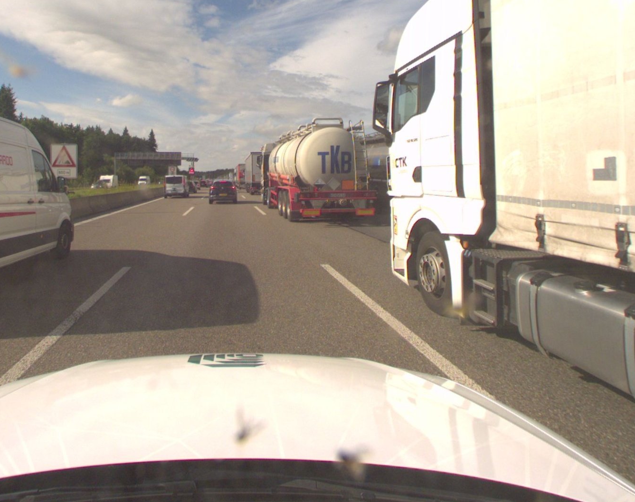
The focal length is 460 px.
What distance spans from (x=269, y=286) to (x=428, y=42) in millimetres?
3709

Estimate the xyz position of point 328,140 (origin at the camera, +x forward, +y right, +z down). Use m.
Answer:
(14.66, 0.34, -3.44)

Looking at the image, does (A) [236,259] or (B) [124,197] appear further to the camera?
(B) [124,197]

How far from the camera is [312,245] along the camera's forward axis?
10.7 m

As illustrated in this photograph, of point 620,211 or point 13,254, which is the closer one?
point 620,211

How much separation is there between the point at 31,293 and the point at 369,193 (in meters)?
11.0

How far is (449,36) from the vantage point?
487cm

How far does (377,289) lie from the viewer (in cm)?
674

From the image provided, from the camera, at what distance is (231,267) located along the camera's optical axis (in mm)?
8059

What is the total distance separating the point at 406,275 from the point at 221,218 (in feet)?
41.6

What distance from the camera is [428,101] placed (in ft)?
19.2

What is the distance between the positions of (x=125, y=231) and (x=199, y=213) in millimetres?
7442

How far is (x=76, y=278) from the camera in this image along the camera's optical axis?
22.6ft

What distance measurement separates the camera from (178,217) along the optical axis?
18074 mm

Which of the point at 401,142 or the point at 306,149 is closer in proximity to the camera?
the point at 401,142

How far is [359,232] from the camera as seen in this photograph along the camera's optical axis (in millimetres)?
13265

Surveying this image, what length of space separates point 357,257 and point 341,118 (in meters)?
7.68

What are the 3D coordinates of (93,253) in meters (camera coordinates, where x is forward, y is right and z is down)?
(9.25, -4.75, 0.11)

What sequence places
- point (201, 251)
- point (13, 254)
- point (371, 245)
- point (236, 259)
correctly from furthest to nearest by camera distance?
1. point (371, 245)
2. point (201, 251)
3. point (236, 259)
4. point (13, 254)

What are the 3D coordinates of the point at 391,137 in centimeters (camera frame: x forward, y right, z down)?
(646, 98, -152)

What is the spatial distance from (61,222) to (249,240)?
15.8 feet

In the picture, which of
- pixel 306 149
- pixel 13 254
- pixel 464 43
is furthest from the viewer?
pixel 306 149

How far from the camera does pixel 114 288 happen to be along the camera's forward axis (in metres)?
6.36
